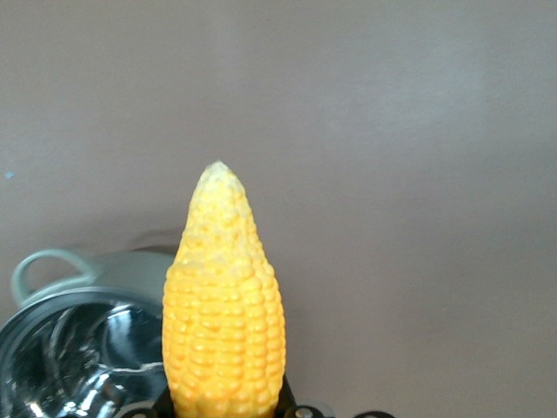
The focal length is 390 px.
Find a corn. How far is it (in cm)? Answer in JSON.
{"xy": [225, 322], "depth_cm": 11.5}
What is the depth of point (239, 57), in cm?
39.6
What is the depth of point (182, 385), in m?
0.12
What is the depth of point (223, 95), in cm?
40.4
